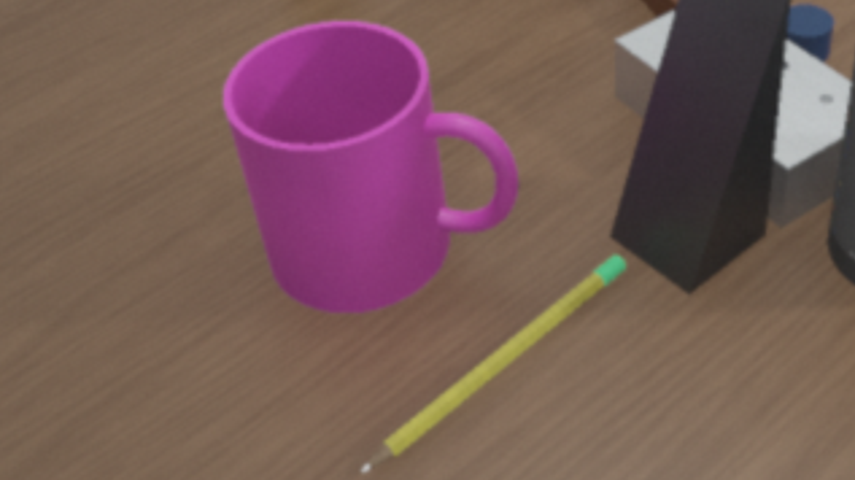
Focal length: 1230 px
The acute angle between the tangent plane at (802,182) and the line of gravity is 0 degrees.
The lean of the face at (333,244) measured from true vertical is 0 degrees.
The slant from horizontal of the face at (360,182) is 90 degrees.
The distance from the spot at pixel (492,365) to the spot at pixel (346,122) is 140 mm.
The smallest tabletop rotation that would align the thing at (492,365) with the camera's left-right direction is 41 degrees.
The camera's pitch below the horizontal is 46 degrees.
